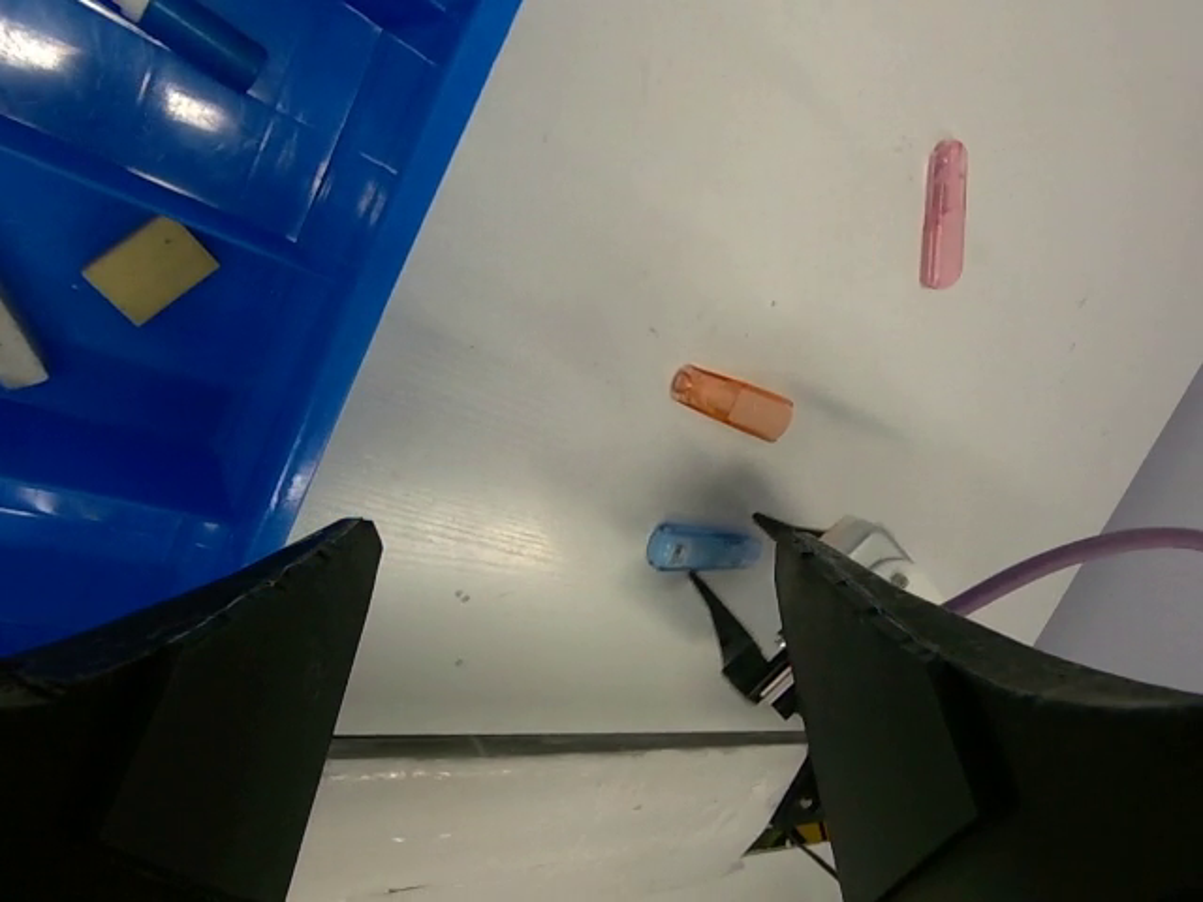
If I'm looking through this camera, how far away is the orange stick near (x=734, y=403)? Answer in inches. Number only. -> 15.5
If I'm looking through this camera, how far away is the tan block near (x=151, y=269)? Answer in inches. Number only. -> 8.9
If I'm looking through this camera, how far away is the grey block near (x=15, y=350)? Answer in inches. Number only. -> 8.3
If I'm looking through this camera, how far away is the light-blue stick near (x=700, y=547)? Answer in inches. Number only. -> 16.9
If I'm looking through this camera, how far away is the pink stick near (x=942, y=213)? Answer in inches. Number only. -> 16.8
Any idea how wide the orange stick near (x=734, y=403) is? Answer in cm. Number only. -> 2.5
